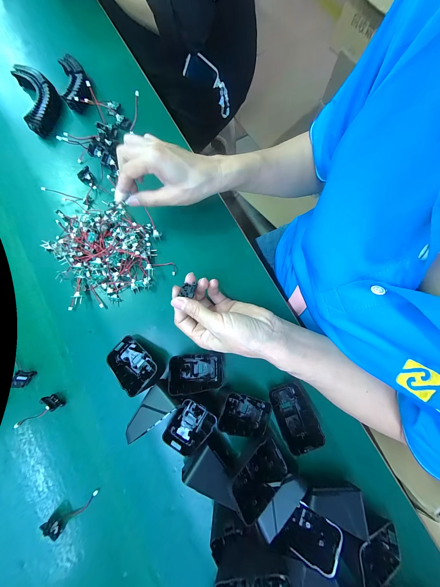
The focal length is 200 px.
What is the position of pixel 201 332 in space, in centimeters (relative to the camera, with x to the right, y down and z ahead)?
(-2.2, 4.5, 24.1)

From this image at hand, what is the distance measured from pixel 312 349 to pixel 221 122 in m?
0.710

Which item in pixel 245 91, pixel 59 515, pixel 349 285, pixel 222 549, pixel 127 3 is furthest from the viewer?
pixel 245 91

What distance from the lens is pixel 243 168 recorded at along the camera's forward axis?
0.251m

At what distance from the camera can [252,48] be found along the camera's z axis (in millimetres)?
571

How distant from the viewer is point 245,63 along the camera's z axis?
58.6cm

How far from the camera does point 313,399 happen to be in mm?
280

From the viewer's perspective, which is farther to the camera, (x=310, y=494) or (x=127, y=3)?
(x=127, y=3)

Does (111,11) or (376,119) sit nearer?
(376,119)

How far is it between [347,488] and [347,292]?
23.3cm

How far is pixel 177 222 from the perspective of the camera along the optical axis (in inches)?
12.00

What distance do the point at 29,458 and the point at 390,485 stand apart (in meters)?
0.458

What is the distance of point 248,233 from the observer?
3.343 ft

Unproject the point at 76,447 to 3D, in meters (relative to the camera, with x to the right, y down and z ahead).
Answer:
(-0.181, 0.193, 0.261)

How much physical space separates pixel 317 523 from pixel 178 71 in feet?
2.759

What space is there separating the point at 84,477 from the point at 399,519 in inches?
15.25

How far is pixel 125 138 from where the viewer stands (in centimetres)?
23.8

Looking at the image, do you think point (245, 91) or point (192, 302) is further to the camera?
point (245, 91)

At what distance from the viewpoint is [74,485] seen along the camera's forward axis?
0.258 m

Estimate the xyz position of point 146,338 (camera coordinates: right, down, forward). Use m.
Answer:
(-0.103, 0.062, 0.286)

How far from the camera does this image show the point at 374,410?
0.237m

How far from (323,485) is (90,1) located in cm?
91.1

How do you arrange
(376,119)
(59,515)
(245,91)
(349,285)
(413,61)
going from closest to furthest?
1. (413,61)
2. (376,119)
3. (349,285)
4. (59,515)
5. (245,91)
